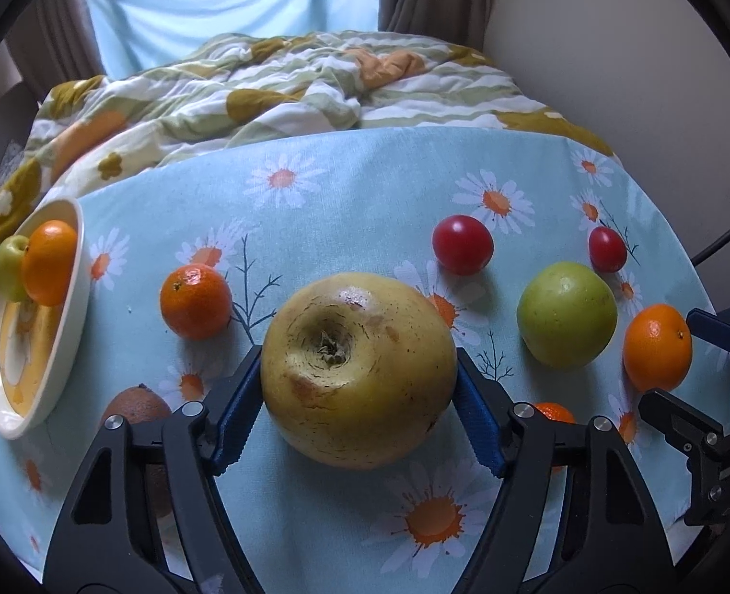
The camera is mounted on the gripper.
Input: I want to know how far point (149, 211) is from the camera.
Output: 17.0 cm.
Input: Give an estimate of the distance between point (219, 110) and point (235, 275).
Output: 52.5 cm.
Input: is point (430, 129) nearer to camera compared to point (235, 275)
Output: No.
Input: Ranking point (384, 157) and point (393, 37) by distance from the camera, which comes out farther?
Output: Point (393, 37).
